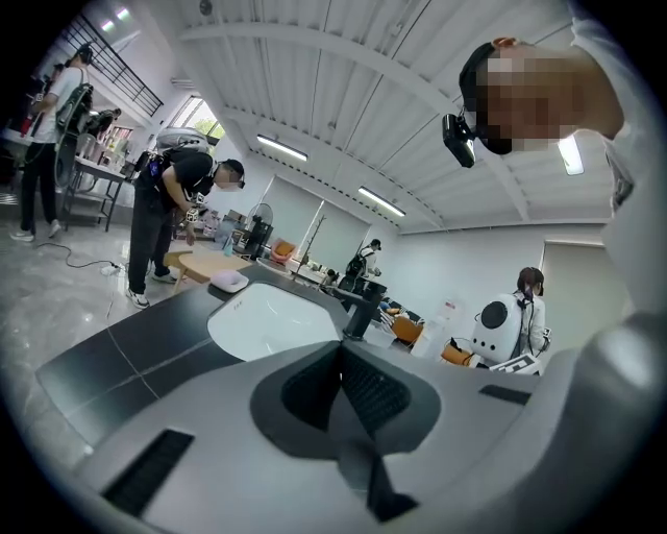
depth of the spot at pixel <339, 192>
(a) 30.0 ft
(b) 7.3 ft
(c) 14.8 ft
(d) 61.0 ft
(c) 14.8 ft

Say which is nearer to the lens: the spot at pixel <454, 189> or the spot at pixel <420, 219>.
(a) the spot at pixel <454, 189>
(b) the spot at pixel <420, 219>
(a) the spot at pixel <454, 189>

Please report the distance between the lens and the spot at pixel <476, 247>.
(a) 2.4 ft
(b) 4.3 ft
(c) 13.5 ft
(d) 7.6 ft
(d) 7.6 ft

